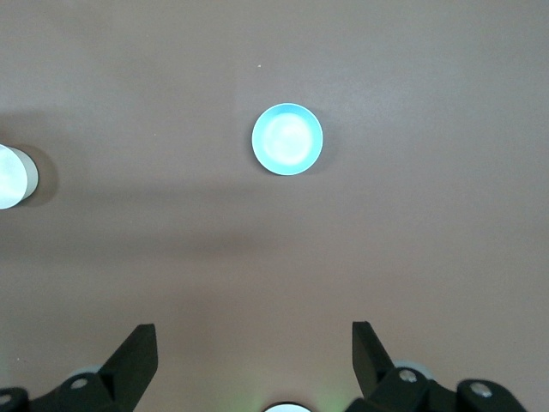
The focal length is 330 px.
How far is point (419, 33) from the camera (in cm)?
55.5
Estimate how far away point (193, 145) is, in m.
0.612
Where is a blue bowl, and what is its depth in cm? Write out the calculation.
Pixel: (286, 136)
Edges: (287, 103), (287, 174)
Size in pixels = 174 - 103 = 71 px
Real size: about 12.3 cm
Depth = focal length * real size / size in pixels = 330 * 12.3 / 71 = 57.2 cm
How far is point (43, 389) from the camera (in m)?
0.738
